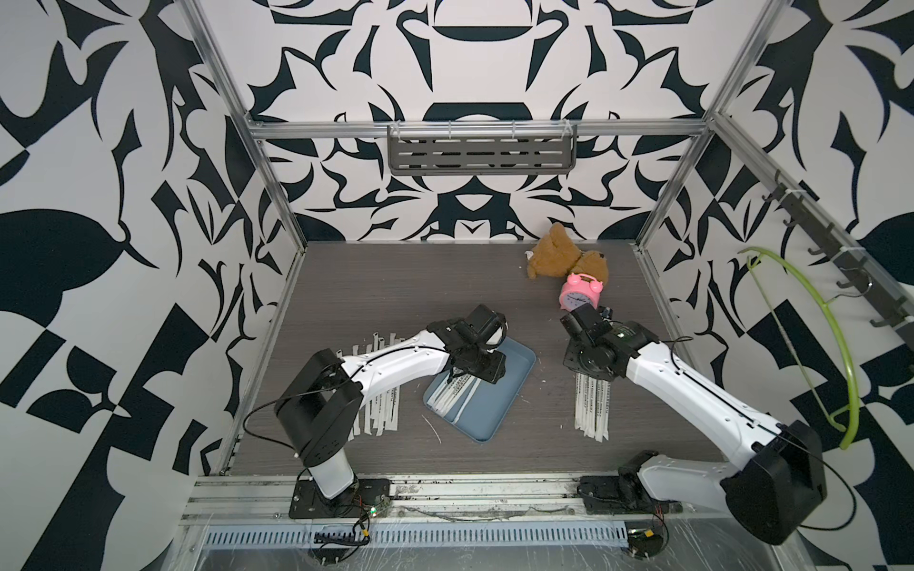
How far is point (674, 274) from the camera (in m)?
1.14
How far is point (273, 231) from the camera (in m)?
1.11
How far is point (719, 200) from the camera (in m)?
0.93
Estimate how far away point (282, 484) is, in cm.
78.3
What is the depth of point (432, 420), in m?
0.86
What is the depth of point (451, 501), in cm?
76.3
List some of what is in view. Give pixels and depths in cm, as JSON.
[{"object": "white cable duct strip", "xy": [592, 532], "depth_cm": 72.1}, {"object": "brown teddy bear", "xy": [556, 255], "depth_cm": 107.6}]
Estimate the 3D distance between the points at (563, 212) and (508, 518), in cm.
87.4
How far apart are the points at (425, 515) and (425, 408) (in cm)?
21.0
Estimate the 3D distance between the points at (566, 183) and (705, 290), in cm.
48.4
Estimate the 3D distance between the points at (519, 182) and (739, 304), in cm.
65.0
